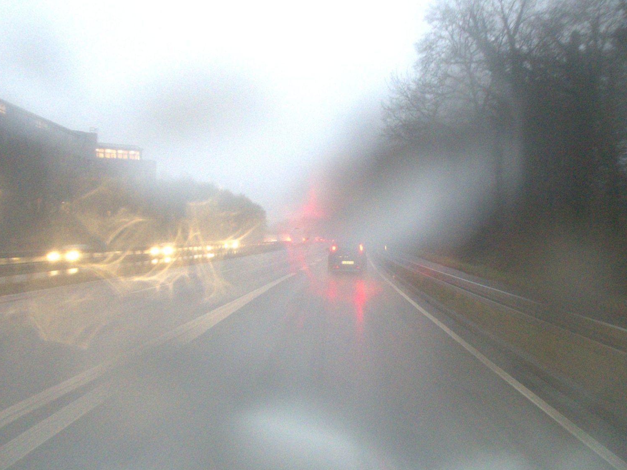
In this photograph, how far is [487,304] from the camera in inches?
554

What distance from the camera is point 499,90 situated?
44706 mm

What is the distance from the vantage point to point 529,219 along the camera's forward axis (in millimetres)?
30826

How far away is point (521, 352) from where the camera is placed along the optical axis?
8.97m

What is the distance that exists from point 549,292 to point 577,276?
360 cm

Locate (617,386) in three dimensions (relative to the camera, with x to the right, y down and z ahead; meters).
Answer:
(2.94, 1.40, 6.36)

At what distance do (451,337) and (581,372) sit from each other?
3679 millimetres

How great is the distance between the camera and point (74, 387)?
22.7 ft

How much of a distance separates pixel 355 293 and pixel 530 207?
9955 mm

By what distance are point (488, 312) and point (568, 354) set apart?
4.87 metres

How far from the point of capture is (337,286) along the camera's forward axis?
2723 centimetres

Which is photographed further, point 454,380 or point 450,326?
point 450,326

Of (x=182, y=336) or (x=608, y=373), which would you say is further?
(x=182, y=336)

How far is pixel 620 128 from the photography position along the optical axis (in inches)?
780

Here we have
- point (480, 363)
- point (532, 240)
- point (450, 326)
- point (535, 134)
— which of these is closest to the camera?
point (480, 363)

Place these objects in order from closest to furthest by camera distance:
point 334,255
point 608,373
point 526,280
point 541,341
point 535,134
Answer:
point 608,373
point 541,341
point 535,134
point 526,280
point 334,255

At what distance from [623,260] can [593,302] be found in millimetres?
2583

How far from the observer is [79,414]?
5.84 m

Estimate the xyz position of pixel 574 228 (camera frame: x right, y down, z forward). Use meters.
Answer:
(12.14, -0.26, 30.71)

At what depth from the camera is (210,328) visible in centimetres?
1121

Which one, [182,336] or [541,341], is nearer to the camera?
[541,341]

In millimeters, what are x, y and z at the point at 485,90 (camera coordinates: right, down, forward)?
(11705, -9349, 45019)

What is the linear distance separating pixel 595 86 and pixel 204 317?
24.4 metres
